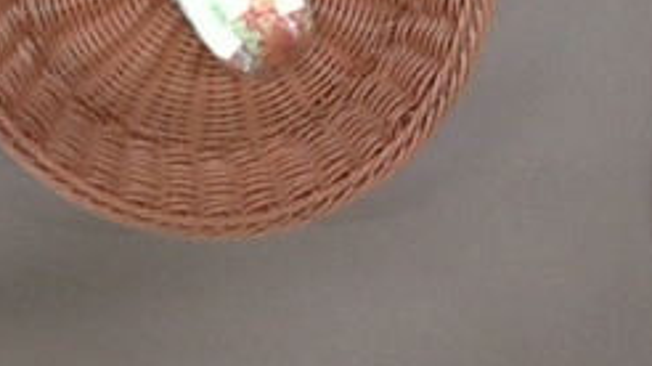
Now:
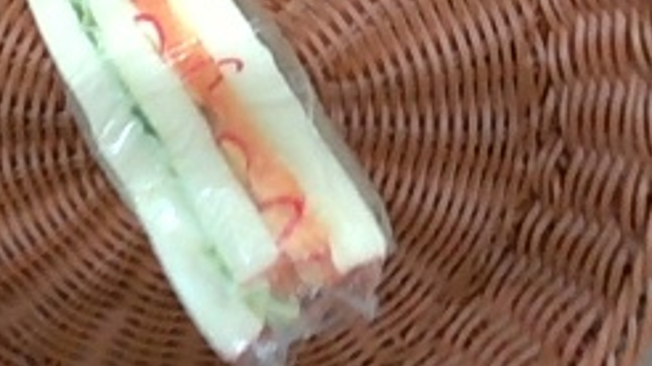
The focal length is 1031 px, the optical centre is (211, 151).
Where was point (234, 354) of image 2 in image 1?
[227, 57]
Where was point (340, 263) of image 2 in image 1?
[281, 11]
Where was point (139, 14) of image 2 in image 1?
out of view
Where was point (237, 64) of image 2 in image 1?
out of view
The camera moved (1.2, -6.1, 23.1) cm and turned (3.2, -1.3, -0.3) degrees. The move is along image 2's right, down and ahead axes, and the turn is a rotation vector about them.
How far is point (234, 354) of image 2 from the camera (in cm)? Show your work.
Match in image 1: (227, 57)
Lens distortion: small
Corrected for the turn = (227, 57) rotated by (-3.2, 1.3, 0.3) degrees = (251, 115)
Shift in y = 115 - 354 = -239 px
Pixels from centre = 115 - 151 = -36 px
Depth = (focal length * move down - pixels from centre * move ahead) / shift = (1031 * (-6.1) - (-36) * 23.1) / (-239) = (-6289.1 - (-831.6)) / (-239) = -5457.5 / (-239) = 22.8 cm
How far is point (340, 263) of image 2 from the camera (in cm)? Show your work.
Match in image 1: (281, 11)
Lens distortion: small
Corrected for the turn = (281, 11) rotated by (-3.2, 1.3, 0.3) degrees = (305, 69)
Shift in y = 69 - 263 = -194 px
Pixels from centre = 69 - 151 = -82 px
Depth = (focal length * move down - pixels from centre * move ahead) / shift = (1031 * (-6.1) - (-82) * 23.1) / (-194) = (-6289.1 - (-1894.2)) / (-194) = -4394.9 / (-194) = 22.7 cm
